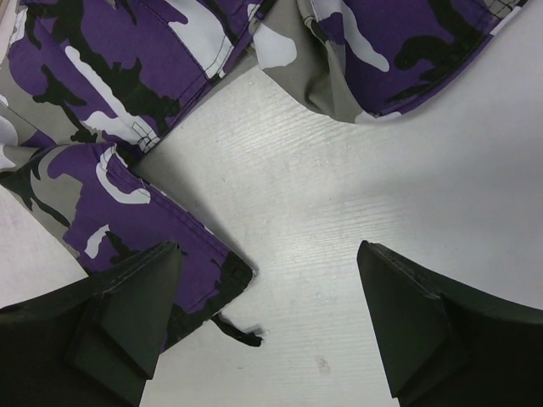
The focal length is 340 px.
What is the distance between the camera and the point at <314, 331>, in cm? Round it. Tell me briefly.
28cm, roughly.

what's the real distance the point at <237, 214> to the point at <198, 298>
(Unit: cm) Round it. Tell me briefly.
That's roughly 9cm.

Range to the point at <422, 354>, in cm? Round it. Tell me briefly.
Estimated at 9cm.

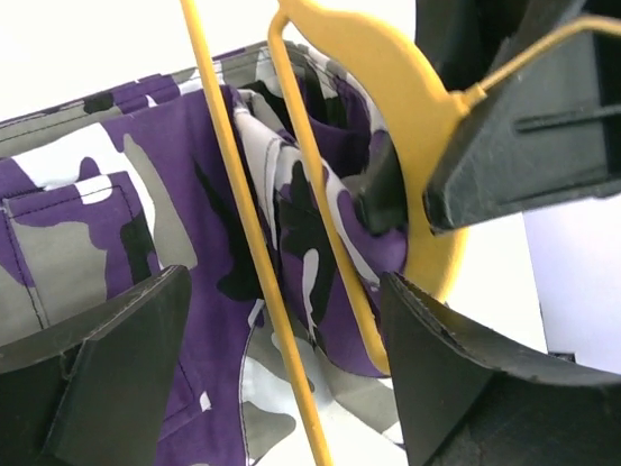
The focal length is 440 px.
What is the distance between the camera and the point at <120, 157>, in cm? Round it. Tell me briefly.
24cm, roughly.

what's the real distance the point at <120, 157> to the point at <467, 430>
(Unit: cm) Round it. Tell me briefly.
That's roughly 23cm.

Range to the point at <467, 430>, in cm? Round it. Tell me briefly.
Estimated at 7cm.

